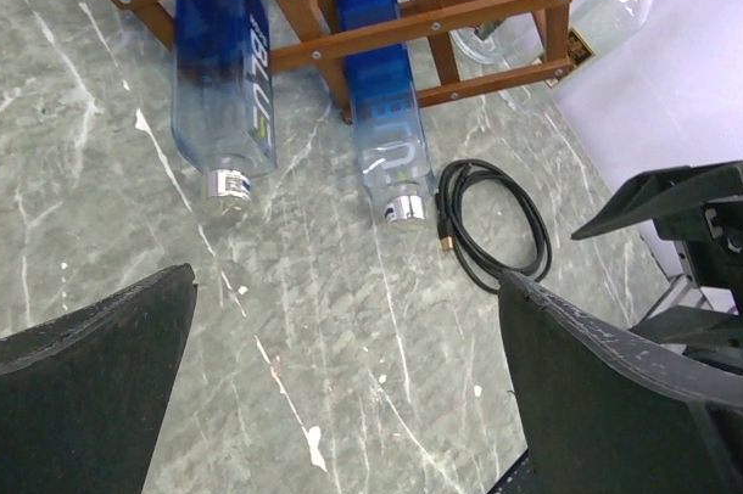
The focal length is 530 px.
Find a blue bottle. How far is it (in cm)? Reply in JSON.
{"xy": [222, 108], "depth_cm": 36.0}
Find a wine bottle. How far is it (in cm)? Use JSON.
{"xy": [605, 21], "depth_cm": 60.5}
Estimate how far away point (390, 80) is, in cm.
47.4
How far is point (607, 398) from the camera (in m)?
0.082
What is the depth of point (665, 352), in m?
0.088
